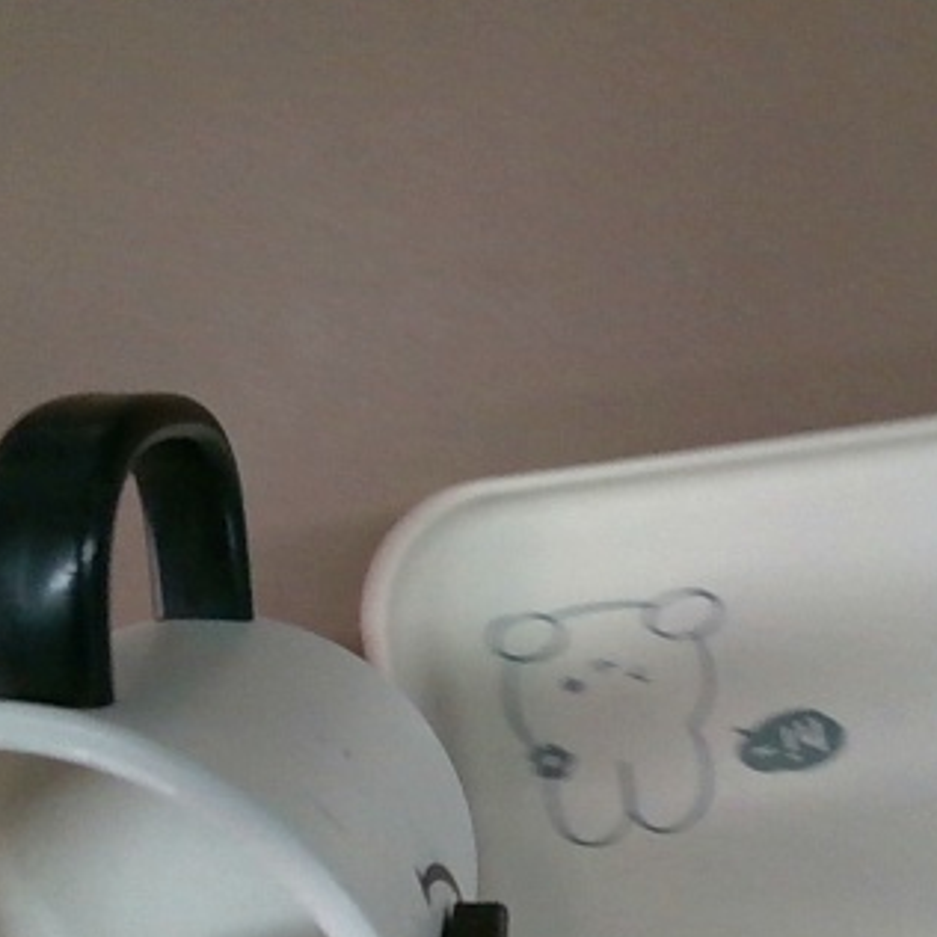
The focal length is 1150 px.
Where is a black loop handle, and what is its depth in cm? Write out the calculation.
Pixel: (60, 467)
Endpoints: (108, 395), (108, 701)
Size in pixels = 701 - 395 = 306 px
Real size: about 3.3 cm
Distance = focal length * real size / size in pixels = 1150 * 3.3 / 306 = 12.4 cm
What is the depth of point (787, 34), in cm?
29.7
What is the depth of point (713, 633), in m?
0.297
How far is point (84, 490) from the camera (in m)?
0.116
